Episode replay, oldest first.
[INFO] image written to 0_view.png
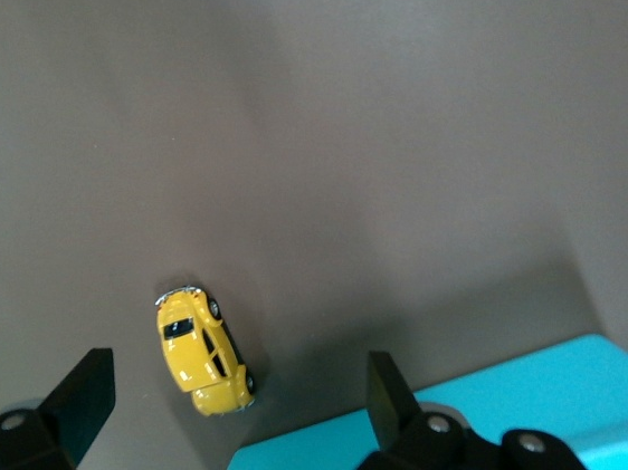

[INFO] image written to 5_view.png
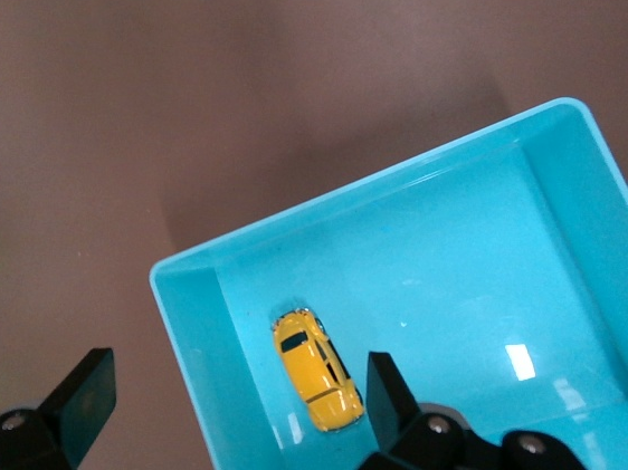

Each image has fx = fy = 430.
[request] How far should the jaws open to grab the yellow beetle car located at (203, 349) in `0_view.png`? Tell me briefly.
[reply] In reality, the yellow beetle car located at (203, 349) in `0_view.png` is 2.0 in wide.
